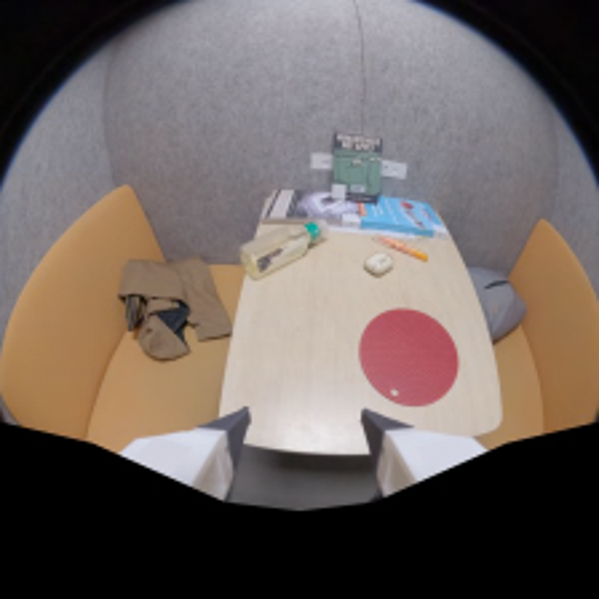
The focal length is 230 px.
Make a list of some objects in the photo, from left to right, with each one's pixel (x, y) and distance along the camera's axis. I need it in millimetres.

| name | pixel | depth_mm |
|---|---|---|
| brown jacket | [161, 284] | 693 |
| clear plastic bottle | [279, 247] | 433 |
| green book | [356, 156] | 544 |
| white computer mouse | [378, 263] | 434 |
| magazine | [389, 215] | 573 |
| blue book | [402, 215] | 577 |
| red round placemat | [407, 356] | 320 |

